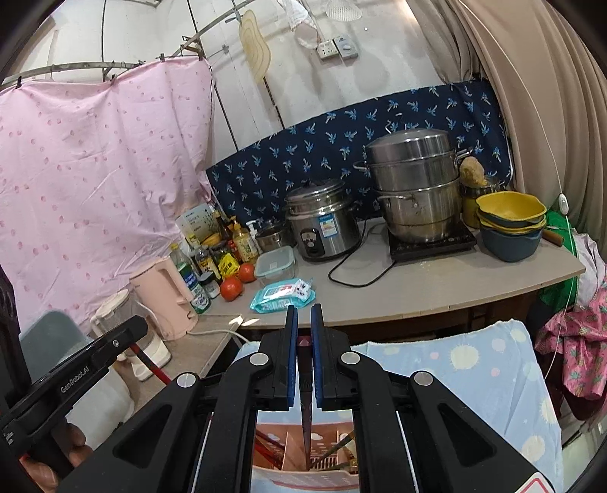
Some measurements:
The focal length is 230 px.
Input: Pick the farther one: the spot at 483,268 or the spot at 174,272. Answer in a sentence.
Output: The farther one is the spot at 174,272.
Input: In this picture, how far from the camera is the spot at 340,398? Tell me briefly.
Output: Somewhere near 6.0 cm.
Input: Depth reading at the spot at 242,133? Tell me briefly.
Output: 108.8 cm, roughly.
Input: Which one is closer up, the spot at 275,266 or the spot at 249,153? Answer in a sentence.
Output: The closer one is the spot at 275,266.
Input: distance camera the spot at 297,454
Tell me briefly.
Output: About 22.9 cm from the camera.
